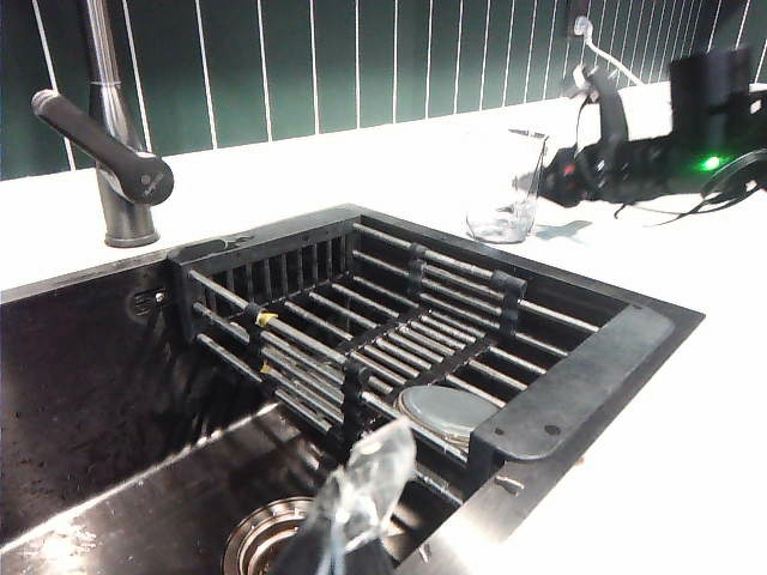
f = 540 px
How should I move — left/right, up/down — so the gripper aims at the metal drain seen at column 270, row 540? 3.8 in to the left and 13.0 in down
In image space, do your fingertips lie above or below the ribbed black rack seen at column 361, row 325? below
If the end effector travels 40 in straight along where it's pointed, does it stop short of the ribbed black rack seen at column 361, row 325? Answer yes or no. no
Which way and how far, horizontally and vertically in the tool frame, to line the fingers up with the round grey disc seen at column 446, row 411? 1.7 in to the right and 6.9 in down
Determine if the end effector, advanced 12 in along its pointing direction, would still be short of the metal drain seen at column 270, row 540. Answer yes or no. no
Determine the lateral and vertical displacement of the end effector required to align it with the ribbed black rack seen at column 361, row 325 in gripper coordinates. 1.0 in to the left and 8.1 in down
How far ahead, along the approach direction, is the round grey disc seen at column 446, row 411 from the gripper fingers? 8.7 in
